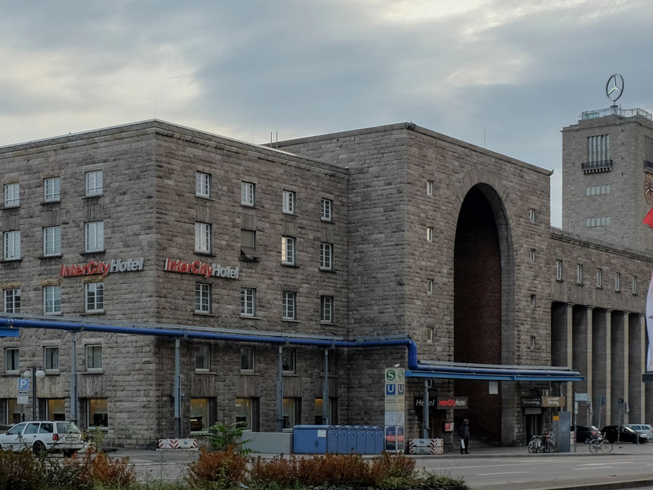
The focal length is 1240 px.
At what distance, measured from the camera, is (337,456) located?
77.9 feet

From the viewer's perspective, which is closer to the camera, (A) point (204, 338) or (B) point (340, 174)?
(A) point (204, 338)

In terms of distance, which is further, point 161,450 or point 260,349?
point 260,349

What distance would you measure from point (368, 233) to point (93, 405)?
56.0 feet

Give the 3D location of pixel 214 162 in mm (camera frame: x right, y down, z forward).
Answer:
(-5166, -3774, 56780)

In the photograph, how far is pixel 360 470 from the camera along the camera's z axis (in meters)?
23.0

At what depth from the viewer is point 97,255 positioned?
5573 centimetres

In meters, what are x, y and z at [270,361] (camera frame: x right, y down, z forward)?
(-2.67, 5.55, 58.88)

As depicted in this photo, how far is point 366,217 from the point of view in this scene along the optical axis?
63631 millimetres

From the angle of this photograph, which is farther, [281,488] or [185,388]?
[185,388]

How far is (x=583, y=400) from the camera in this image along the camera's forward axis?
7947 centimetres

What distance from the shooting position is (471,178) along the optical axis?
222 ft

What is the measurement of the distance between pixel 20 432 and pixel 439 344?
2577 centimetres

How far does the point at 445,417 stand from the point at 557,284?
57.9 ft

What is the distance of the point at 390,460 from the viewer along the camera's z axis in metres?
24.5

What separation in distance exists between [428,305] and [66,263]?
61.6 ft

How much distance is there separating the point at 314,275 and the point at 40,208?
13.9m

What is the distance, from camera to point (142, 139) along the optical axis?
54.2 meters

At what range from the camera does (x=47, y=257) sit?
190 feet

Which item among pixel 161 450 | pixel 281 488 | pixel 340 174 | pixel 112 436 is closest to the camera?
pixel 281 488

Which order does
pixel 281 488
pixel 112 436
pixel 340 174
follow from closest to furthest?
pixel 281 488
pixel 112 436
pixel 340 174

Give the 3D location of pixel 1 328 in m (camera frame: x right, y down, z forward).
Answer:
(-13.08, 3.38, 49.61)

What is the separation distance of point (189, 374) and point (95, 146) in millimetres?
11224
